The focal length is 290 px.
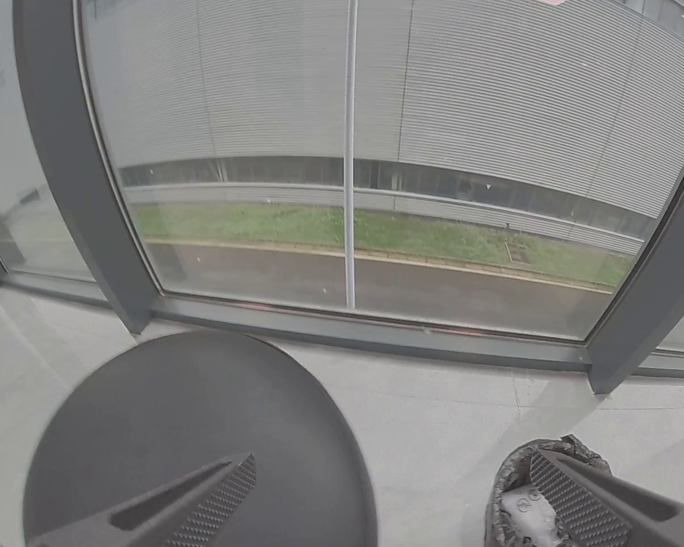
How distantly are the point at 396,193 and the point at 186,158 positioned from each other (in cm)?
49.1

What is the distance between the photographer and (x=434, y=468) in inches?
20.63

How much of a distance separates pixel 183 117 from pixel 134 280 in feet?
1.72

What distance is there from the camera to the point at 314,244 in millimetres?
721

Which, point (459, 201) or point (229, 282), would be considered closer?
point (459, 201)

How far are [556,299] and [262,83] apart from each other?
850 mm

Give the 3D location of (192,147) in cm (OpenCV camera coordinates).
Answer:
(-34.3, -28.9, 62.6)

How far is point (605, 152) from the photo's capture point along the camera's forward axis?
422 millimetres

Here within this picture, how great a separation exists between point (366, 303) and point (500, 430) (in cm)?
48.4

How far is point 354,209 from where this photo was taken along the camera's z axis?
2.111 ft

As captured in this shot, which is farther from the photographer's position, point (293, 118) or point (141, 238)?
point (141, 238)

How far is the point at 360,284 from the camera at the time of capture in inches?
32.09

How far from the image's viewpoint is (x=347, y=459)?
0.20 m

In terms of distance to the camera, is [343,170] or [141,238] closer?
[343,170]

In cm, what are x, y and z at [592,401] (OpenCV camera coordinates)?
(69.7, 34.7, 58.5)

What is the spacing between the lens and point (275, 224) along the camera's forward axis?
2.331ft

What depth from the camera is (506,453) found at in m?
0.53

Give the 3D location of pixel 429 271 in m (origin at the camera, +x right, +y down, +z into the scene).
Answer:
(0.214, -0.006, 0.698)

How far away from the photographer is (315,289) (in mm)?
812

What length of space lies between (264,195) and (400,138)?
1.060 feet

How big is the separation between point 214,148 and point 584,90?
0.74 m
